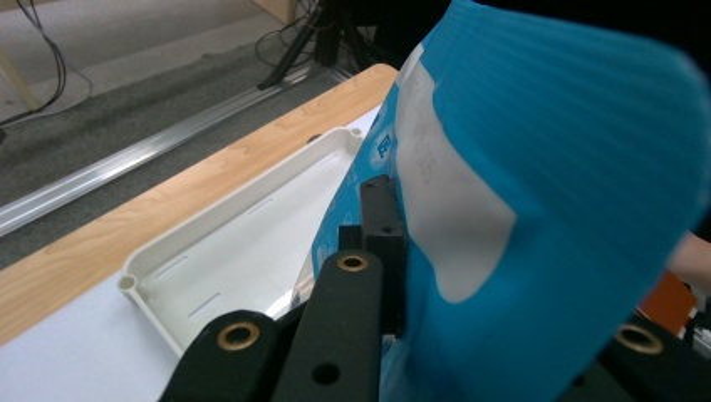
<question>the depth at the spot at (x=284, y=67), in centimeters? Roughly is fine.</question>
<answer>156 cm</answer>
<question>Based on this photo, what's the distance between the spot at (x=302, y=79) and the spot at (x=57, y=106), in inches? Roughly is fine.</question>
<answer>36 in</answer>
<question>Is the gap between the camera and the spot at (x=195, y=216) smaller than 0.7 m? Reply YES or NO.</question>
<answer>YES</answer>
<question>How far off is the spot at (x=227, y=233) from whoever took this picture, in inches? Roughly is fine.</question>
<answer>16 in</answer>
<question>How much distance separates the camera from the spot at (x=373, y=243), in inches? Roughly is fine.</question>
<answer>3 in</answer>
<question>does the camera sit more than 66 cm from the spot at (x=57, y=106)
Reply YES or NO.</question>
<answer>YES</answer>
